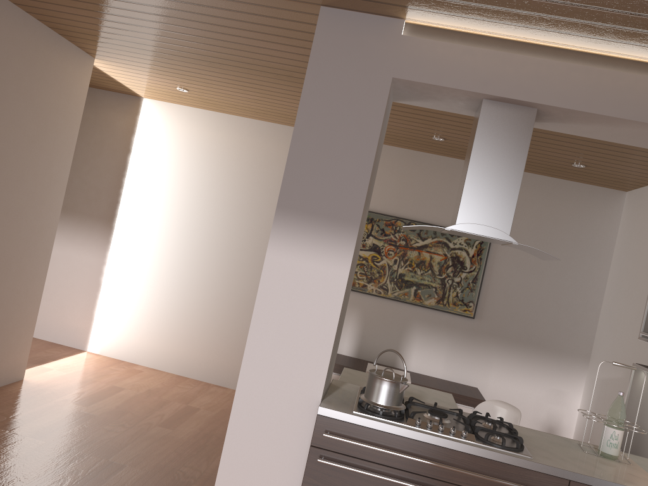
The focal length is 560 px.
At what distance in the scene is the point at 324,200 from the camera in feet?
8.52

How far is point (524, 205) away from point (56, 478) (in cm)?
438

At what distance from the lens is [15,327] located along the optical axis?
172 inches

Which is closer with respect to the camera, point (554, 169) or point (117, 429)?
point (117, 429)

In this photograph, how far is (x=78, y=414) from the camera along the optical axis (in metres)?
4.14

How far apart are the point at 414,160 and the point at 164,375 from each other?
10.7 ft

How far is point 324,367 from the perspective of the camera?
257cm

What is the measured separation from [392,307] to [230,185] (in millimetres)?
2026

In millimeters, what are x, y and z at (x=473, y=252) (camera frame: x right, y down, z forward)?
(1424, 88, 5361)

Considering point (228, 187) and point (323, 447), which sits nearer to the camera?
point (323, 447)

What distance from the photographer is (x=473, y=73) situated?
8.31 ft

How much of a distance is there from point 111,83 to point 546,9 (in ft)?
14.5

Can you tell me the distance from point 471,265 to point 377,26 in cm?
324

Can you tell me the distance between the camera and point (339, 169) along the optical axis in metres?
2.59

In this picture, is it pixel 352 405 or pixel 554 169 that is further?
pixel 554 169

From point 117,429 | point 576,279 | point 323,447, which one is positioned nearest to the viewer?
point 323,447

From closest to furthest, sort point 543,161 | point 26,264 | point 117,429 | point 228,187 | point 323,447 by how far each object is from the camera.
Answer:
point 323,447
point 117,429
point 26,264
point 543,161
point 228,187

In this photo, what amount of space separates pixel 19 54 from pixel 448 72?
2935 mm

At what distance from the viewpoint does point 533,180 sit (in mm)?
5328

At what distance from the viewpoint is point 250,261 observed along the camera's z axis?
18.5 feet

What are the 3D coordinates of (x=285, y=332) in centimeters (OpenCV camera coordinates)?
(-18, 42, 260)

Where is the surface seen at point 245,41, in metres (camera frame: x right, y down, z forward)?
(-0.47, -1.21, 3.37)

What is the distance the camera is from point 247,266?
5.64 metres
